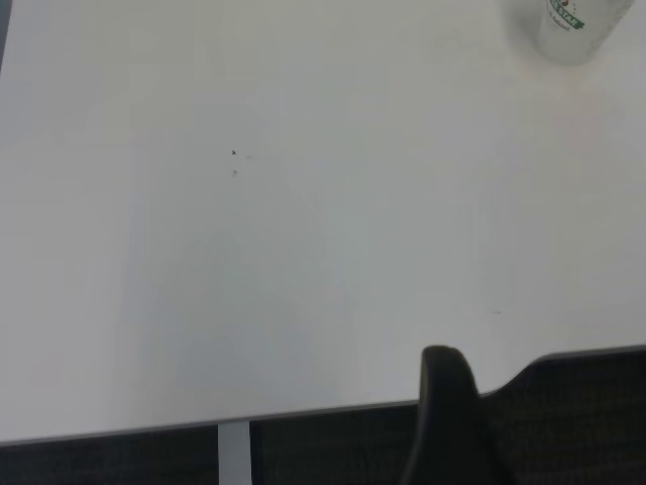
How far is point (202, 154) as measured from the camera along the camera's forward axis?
569 mm

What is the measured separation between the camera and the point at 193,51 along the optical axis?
2.032 ft

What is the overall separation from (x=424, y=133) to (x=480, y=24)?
14.7 centimetres

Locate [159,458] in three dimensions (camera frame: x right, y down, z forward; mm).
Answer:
(-406, 498, 1490)

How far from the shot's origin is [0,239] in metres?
0.533

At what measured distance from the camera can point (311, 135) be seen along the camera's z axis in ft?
1.893

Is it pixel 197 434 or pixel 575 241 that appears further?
pixel 197 434

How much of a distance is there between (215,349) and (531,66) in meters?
0.404

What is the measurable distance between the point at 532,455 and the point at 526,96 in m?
1.125

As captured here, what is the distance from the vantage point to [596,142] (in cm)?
57.1

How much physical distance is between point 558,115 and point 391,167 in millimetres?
168

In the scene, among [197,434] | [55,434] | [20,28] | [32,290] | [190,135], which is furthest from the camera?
[197,434]

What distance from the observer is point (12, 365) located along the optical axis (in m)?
0.487

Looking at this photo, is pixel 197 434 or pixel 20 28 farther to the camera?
pixel 197 434

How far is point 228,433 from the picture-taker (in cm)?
150.3

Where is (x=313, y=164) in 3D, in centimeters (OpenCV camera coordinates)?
(-1.5, -7.8, 56.3)

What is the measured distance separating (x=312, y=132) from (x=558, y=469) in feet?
3.996

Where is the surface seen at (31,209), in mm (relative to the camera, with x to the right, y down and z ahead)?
(-260, -35, 545)

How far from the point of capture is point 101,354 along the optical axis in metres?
0.491

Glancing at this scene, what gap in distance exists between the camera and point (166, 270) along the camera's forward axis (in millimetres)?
520

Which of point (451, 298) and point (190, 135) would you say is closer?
point (451, 298)

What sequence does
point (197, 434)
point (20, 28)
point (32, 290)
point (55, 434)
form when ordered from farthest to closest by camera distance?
1. point (197, 434)
2. point (20, 28)
3. point (32, 290)
4. point (55, 434)

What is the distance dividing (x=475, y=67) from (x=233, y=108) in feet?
0.785
